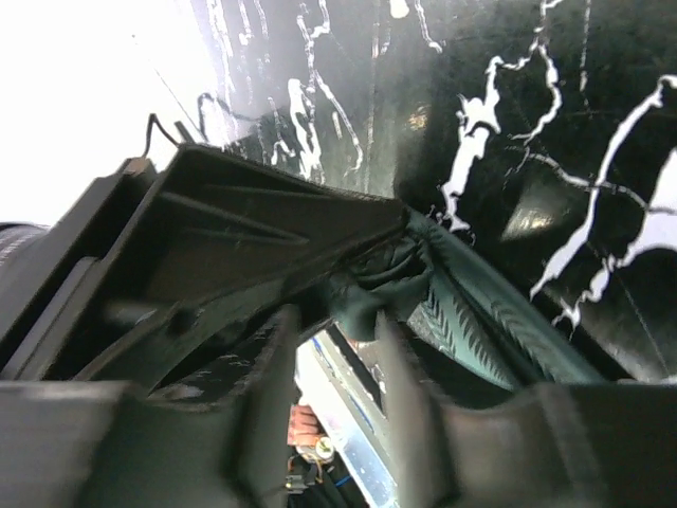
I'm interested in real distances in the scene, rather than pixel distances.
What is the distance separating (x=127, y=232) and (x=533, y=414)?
11.2 centimetres

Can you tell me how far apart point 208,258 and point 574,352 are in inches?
4.16

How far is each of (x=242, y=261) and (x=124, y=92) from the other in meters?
0.698

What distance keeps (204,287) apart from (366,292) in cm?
5.2

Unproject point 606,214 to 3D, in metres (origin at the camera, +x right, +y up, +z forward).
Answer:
(0.053, 0.009, 0.082)

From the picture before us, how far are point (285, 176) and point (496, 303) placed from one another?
8.1cm

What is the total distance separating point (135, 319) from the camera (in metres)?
0.105

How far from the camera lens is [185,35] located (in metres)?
0.319

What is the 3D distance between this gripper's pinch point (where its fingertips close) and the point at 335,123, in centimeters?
7.6

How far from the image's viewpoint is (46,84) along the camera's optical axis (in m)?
0.617

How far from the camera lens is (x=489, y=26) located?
0.086 metres

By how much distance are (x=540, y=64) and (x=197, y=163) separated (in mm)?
107

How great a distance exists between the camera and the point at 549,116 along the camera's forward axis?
83 millimetres

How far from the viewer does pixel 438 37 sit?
0.099m

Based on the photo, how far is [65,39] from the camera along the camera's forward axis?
0.590 m

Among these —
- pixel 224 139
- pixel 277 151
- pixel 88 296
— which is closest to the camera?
pixel 88 296

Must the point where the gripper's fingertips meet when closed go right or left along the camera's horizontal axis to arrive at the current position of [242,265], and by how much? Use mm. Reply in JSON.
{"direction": "left", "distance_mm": 28}

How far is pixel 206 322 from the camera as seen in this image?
0.379 feet

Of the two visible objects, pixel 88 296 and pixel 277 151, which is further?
pixel 277 151

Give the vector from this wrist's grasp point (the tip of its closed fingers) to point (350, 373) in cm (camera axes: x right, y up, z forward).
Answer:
(0.9, -8.1, 21.4)

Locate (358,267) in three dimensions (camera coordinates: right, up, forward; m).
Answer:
(0.005, -0.003, 0.141)

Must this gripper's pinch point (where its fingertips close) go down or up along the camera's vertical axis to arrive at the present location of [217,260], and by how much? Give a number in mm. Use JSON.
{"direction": "up", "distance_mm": 19}

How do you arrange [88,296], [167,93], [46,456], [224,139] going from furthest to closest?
[167,93], [224,139], [88,296], [46,456]

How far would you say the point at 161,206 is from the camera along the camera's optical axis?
0.411ft

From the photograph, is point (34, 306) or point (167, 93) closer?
point (34, 306)

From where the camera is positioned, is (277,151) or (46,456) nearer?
(46,456)

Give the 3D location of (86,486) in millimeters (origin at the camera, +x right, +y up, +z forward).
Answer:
(-19, -16, 30)
